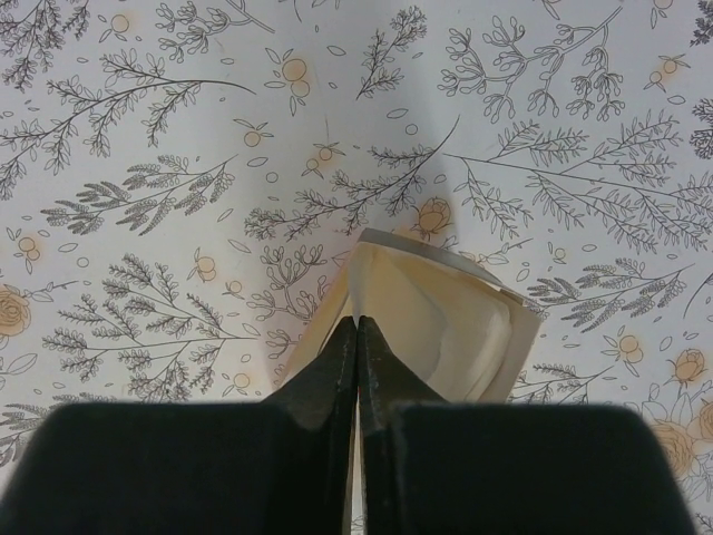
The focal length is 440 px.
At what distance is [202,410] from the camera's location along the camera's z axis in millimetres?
33

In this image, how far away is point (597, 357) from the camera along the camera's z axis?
250 millimetres

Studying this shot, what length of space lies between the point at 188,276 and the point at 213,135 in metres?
0.079

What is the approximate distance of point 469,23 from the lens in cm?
22.6

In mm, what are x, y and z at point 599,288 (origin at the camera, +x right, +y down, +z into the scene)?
(135, 9, 244)

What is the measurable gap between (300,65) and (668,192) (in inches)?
8.34

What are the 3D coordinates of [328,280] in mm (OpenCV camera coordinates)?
(-18, 4, 244)

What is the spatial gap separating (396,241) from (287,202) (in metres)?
0.063

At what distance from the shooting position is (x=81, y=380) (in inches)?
9.88

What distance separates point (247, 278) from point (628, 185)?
21.6 cm

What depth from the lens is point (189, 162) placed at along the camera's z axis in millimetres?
235

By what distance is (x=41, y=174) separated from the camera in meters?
0.236

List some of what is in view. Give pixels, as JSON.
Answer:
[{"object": "cream paper coffee filter", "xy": [446, 323]}]

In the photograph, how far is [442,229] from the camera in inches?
9.45

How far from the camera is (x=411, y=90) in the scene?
231 mm
